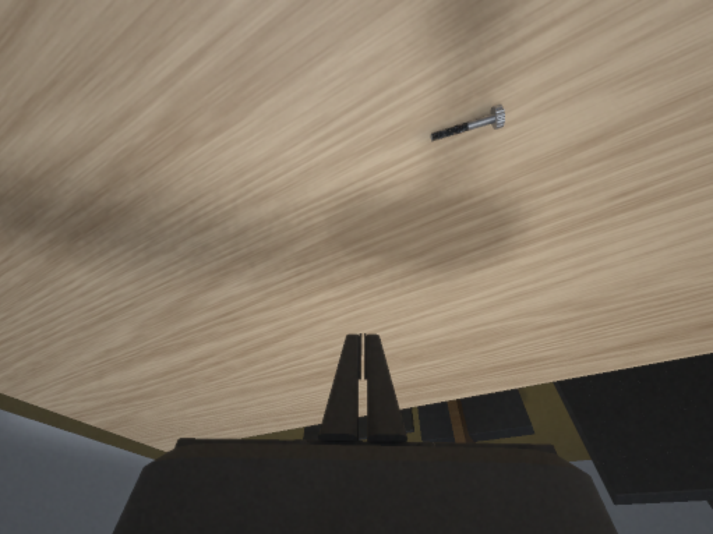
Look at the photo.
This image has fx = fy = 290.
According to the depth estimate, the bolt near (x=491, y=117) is 15 centimetres from the camera.
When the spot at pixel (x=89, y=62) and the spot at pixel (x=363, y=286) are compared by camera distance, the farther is the spot at pixel (x=363, y=286).
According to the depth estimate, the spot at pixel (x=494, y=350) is 31 centimetres from the camera.
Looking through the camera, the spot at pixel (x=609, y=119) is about 16 centimetres away.
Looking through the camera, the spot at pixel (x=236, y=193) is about 20 centimetres away.
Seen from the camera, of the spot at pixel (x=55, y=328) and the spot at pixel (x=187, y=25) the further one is the spot at pixel (x=55, y=328).
